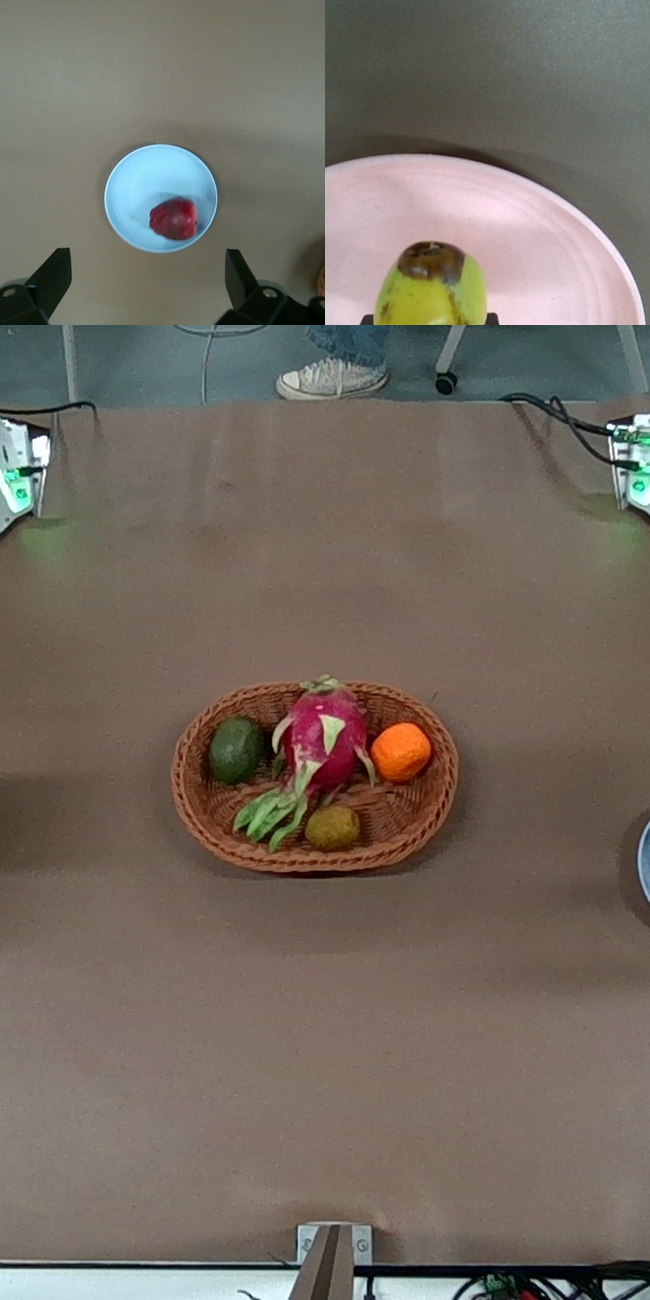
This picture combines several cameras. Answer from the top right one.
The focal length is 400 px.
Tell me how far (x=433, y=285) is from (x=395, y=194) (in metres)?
0.053

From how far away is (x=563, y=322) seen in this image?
18.9 cm

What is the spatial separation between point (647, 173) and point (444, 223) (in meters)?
0.088

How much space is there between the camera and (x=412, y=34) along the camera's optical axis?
152 mm

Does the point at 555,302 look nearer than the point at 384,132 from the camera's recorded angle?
No

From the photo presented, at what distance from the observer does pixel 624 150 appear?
0.558ft

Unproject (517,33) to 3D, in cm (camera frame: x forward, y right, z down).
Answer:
(15.4, 1.1, -4.8)

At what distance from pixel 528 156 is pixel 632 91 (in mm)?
47

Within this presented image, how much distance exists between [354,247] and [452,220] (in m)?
0.046

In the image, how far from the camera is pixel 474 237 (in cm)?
17.4

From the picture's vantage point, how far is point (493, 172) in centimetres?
15.0

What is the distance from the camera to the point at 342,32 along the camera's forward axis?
15.0 centimetres

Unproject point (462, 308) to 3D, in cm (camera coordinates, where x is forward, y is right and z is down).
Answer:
(12.4, -0.8, 4.6)

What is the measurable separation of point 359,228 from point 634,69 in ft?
0.422

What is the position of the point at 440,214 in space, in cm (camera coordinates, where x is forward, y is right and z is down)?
(16.9, -2.0, 2.2)

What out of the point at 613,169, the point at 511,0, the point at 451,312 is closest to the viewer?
the point at 451,312

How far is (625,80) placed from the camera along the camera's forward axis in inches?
6.33

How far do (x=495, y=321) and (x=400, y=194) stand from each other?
6.3 centimetres

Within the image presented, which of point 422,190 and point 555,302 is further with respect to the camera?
point 555,302

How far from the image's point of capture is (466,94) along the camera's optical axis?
0.160m

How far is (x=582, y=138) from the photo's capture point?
168 millimetres

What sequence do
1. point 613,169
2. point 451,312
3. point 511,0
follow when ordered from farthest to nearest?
1. point 613,169
2. point 511,0
3. point 451,312
